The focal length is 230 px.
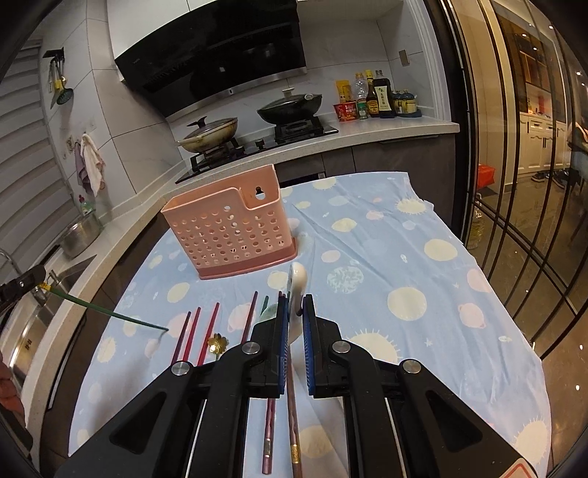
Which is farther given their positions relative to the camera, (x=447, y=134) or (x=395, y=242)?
(x=447, y=134)

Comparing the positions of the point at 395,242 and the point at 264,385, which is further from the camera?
the point at 395,242

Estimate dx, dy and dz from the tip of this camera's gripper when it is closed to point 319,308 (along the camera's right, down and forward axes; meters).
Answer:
(0.029, 0.041, 0.153)

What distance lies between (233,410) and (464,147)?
1.195 m

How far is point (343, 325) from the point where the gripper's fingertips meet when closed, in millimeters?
145

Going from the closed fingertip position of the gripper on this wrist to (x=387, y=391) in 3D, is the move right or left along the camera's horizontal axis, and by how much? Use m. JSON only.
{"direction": "right", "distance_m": 0.028}

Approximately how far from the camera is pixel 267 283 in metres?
0.342

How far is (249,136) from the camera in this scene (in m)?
1.273

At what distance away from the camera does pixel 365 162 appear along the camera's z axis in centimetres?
82.9

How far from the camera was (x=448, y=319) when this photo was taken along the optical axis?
0.696 ft

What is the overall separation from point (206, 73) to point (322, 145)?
0.822m

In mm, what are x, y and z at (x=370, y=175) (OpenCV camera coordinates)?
(195, -187, 547)

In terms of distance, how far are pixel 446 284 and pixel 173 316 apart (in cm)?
41.5

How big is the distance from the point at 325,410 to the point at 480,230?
4.505 ft

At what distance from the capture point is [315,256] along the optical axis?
1.192 ft

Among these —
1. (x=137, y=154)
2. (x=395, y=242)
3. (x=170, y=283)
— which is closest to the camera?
(x=395, y=242)

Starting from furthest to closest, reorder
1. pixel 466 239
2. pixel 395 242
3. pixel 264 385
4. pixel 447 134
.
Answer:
pixel 466 239
pixel 447 134
pixel 395 242
pixel 264 385

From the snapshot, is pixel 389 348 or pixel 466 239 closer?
pixel 389 348

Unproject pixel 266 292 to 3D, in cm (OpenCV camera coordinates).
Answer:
(-4.2, 6.6, 32.7)

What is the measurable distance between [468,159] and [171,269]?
1.238 meters

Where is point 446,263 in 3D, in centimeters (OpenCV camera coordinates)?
(21.7, 2.3, 27.6)

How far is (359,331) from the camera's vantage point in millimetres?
240

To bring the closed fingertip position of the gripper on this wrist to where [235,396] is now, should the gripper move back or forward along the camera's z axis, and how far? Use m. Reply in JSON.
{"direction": "back", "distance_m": 0.079}

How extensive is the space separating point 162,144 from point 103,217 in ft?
1.802

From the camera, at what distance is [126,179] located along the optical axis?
79.1cm

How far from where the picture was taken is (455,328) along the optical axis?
200mm

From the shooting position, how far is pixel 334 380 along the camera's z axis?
63 mm
